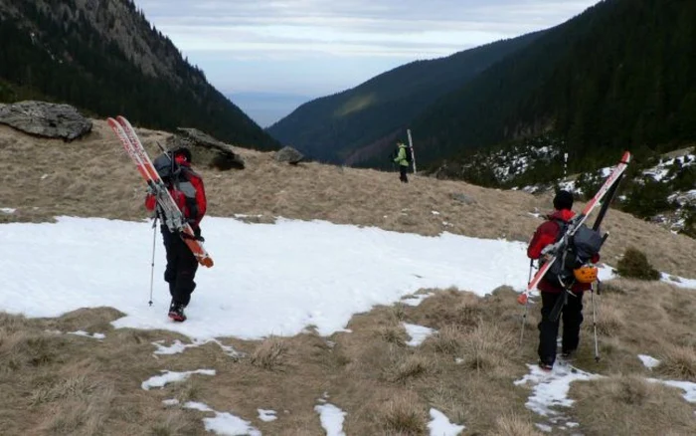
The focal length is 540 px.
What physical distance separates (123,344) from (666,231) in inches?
1059

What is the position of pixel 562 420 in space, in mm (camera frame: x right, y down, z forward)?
(2579, 2435, 6539)

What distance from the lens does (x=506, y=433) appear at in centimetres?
580

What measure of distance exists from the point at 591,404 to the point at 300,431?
372 cm

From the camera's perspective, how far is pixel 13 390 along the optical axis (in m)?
5.82

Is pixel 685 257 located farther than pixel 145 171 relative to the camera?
Yes

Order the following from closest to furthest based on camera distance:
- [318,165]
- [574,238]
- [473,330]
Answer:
[574,238], [473,330], [318,165]

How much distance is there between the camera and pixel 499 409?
6.64 meters

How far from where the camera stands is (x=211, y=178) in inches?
846

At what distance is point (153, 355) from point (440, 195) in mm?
18512

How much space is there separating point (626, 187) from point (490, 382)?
49.2 m

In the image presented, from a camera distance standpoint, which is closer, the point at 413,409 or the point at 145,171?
the point at 413,409

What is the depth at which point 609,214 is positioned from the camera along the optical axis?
87.6 feet

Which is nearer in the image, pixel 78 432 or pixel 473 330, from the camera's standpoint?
pixel 78 432

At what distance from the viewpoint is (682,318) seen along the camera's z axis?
1184cm

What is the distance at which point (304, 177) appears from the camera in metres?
23.1

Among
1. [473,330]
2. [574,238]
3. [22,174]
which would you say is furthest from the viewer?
[22,174]

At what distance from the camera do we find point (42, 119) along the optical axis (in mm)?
22812

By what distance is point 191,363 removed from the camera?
718 centimetres

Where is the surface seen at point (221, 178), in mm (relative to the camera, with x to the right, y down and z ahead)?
(-5039, -1561, 21594)

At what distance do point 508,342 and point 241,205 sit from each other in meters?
12.6

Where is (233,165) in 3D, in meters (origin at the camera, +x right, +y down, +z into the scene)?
(-4.90, -2.23, 23.17)

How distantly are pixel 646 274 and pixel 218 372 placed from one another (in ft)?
45.6
